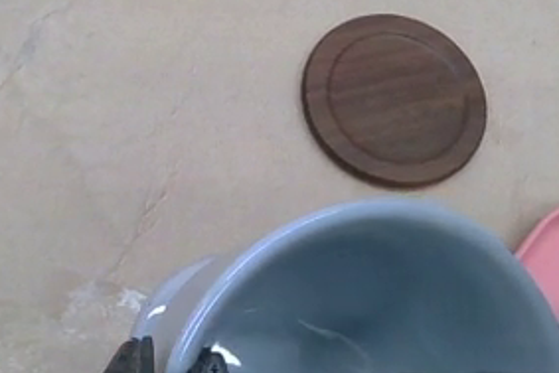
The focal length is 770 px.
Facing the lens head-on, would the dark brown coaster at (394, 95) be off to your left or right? left
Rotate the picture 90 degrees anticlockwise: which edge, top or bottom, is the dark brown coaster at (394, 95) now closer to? top
